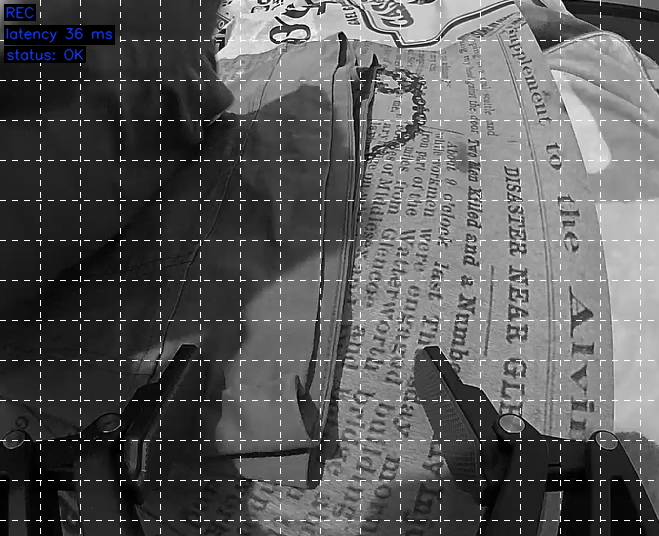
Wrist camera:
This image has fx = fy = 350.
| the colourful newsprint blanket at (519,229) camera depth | 15.6 cm. |
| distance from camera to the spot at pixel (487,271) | 14.4 cm. |
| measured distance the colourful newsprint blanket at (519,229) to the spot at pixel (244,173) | 14.3 cm. |
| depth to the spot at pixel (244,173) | 17.5 cm. |
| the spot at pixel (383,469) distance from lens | 9.8 cm. |
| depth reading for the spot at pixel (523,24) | 23.8 cm. |
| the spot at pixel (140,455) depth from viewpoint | 6.2 cm. |
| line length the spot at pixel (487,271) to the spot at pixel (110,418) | 14.8 cm. |
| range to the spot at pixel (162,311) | 13.3 cm. |
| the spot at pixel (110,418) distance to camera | 7.0 cm. |
